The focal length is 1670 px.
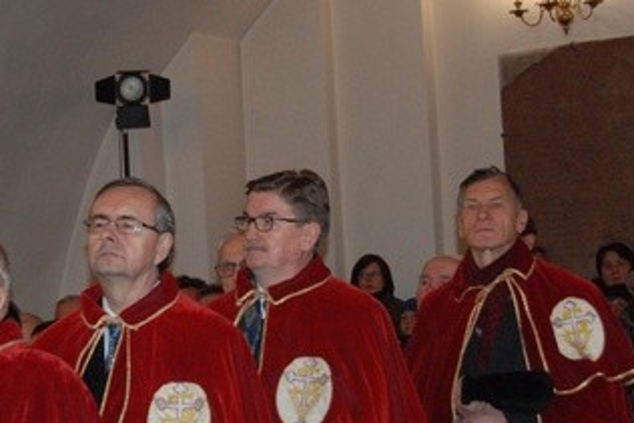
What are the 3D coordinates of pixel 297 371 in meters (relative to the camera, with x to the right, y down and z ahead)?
(-0.05, 0.46, 4.85)

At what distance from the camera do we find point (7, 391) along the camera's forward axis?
361 cm

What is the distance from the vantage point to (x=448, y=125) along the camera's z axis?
12030 mm

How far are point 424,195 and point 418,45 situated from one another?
41.3 inches

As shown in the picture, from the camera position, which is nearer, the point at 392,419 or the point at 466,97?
the point at 392,419

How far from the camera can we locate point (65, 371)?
3.66m

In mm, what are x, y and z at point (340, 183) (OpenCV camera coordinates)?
(161, -198, 12038)

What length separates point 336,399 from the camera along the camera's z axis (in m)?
4.78

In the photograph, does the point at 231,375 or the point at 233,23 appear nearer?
the point at 231,375

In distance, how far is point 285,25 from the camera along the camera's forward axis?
12.1m

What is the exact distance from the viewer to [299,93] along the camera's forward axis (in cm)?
1205

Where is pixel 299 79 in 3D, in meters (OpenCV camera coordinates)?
(-0.13, -0.94, 12.06)

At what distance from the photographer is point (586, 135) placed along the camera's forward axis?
11.5 meters

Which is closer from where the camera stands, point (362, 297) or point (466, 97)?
point (362, 297)

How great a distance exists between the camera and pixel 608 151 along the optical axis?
1143 centimetres

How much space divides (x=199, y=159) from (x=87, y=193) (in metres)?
0.90

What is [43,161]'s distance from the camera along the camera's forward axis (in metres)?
11.3

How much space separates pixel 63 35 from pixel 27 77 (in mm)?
354

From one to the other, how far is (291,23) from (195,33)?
0.78 m

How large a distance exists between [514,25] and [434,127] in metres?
0.89

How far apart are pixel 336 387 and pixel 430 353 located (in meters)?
0.70
